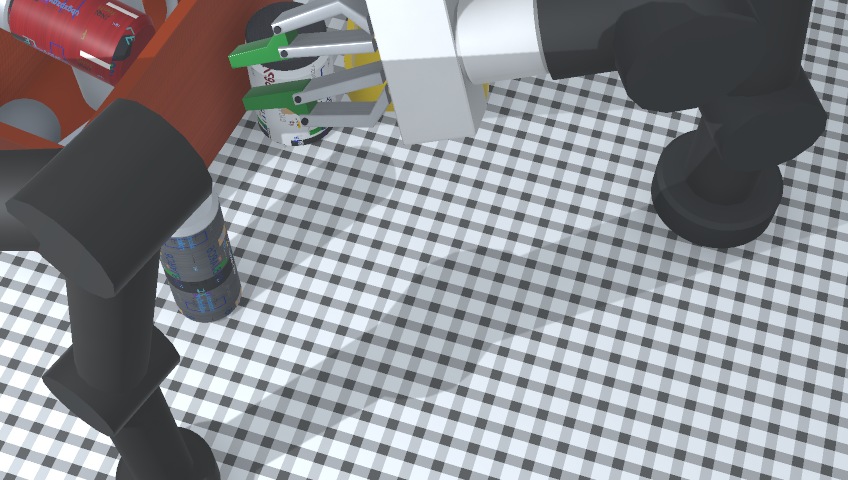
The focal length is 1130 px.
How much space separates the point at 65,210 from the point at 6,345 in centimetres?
52.6

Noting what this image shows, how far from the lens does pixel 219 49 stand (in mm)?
916

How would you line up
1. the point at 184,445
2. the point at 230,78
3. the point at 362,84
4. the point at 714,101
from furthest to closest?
the point at 230,78
the point at 714,101
the point at 184,445
the point at 362,84

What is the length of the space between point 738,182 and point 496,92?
0.797ft

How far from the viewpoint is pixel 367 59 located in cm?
104.0

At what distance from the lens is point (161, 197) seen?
1.395 feet

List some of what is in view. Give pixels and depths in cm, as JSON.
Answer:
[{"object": "can", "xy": [202, 265], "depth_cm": 82.2}]

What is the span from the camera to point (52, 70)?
1.031 meters

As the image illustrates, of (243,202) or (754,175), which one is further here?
(243,202)

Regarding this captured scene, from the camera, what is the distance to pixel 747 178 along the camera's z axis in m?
0.888

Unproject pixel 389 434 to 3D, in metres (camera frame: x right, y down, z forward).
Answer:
(-0.026, 0.146, 0.846)

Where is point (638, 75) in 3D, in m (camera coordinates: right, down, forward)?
(0.116, -0.089, 0.610)

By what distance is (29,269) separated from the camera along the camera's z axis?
0.921 m

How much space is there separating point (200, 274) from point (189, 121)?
14.7cm

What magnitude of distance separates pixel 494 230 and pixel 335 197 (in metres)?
0.138

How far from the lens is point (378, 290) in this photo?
91.3cm

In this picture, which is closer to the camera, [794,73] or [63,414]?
[794,73]

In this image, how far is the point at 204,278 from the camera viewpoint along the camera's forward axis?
837mm
